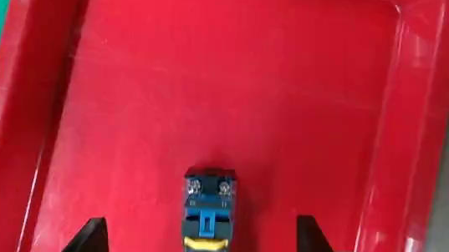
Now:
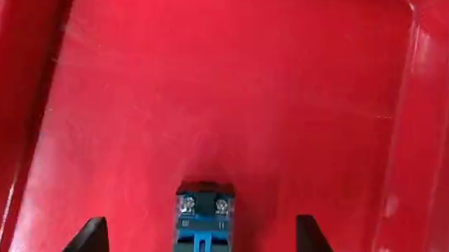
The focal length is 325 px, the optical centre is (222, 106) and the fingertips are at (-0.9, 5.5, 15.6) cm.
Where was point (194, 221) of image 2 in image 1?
[200, 201]
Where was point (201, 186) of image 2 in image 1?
[205, 171]
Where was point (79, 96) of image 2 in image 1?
[95, 89]
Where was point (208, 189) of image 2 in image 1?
[212, 174]
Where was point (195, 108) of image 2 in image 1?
[198, 101]
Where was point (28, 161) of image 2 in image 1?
[50, 149]
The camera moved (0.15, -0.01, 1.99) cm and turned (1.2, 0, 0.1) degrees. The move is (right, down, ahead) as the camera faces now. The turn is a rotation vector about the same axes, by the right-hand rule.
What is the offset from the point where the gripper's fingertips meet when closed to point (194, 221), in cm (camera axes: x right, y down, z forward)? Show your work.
Match in image 1: (200, 201)
Lens distortion: small
Corrected for the turn = (200, 201) rotated by (-1.2, 0, -0.1) degrees = (200, 208)
Parallax in y = 208 − 221 = -13 px
Pixels from centre = 208 − 106 = 102 px
Depth = (focal length × move down − pixels from centre × move ahead) / parallax = (325 × (-0.01) − 102 × 1.99) / (-13) = (-3.25 − 202.98) / (-13) = -206.23 / (-13) = 15.9 cm
Right of the camera = (x − centre x) × depth / focal length = (194 − 222) × 15.9 / 325 = -1.4 cm
Down from the camera = (y − centre y) × depth / focal length = (221 − 106) × 15.9 / 325 = 5.6 cm
From the fingertips = (right, down, depth) − fingertips = (-1.4, 5.6, 15.9) − (-0.9, 5.5, 15.6) = (-0.5, 0.1, 0.3) cm
Would closing now pinch that exact spot? yes
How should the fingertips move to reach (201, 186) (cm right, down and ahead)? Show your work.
Match in image 1: (205, 171)
Lens distortion: small
Corrected for the turn = (205, 171) rotated by (-1.2, 0, -0.1) degrees = (205, 178)
Parallax in y = 178 − 186 = -8 px, too small to triangulate
Estimated depth ≈ 17.4 cm
Right of the camera = (x − centre x) × depth / focal length = (201 − 222) × 17.4 / 325 = -1.1 cm
Down from the camera = (y − centre y) × depth / focal length = (186 − 106) × 17.4 / 325 = 4.3 cm
From the fingertips = (right, down, depth) − fingertips = (-1.1, 4.3, 17.4) − (-0.9, 5.5, 15.6) = (-0.2, -1.2, 1.8) cm
Would closing now pinch that exact spot? no
